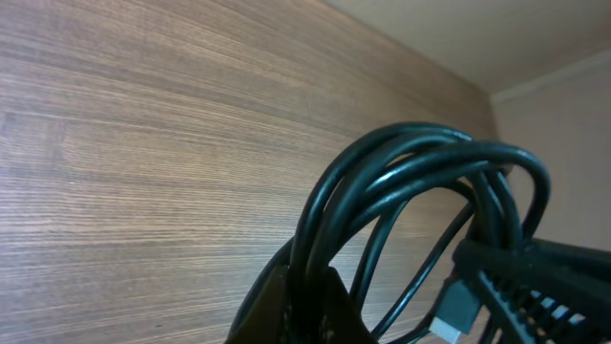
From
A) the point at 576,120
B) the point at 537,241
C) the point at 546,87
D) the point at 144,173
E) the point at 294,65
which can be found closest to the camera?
the point at 537,241

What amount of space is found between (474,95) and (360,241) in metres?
0.599

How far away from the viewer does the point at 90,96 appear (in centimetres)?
27.6

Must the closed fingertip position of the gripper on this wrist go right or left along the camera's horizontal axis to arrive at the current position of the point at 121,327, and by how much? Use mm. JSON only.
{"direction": "left", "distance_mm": 149}

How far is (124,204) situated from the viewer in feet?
0.891

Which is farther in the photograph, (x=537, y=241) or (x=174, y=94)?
(x=174, y=94)

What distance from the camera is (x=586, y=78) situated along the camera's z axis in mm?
708

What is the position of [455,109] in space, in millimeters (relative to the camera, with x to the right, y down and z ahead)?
(347, -147, 713)

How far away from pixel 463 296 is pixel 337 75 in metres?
0.396

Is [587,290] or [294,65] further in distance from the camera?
[294,65]

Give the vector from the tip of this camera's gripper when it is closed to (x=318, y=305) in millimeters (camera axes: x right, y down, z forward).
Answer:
(4, 3, -10)

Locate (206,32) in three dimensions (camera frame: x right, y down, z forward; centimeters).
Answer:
(-11.7, -16.5, 36.4)

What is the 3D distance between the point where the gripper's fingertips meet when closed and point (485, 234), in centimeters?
10.0

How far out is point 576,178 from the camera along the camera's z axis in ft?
2.294

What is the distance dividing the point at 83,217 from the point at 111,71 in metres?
0.139

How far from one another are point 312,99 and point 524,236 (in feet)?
1.117

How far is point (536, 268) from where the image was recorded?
130mm

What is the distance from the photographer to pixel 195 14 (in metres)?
0.361

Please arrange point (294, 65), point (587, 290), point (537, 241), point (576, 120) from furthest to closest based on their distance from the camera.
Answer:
point (576, 120), point (294, 65), point (537, 241), point (587, 290)

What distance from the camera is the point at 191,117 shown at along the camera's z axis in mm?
328

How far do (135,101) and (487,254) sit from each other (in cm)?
31.3

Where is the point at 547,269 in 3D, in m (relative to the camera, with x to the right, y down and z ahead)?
(0.101, 0.040, 0.127)

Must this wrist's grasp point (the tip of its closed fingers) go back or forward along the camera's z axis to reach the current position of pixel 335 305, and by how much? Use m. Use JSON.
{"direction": "back", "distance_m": 0.027}

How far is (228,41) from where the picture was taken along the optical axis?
1.246 feet

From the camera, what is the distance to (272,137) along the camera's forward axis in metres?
0.385

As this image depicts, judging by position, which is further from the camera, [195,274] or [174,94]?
[174,94]

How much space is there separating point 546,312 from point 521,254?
0.026 m
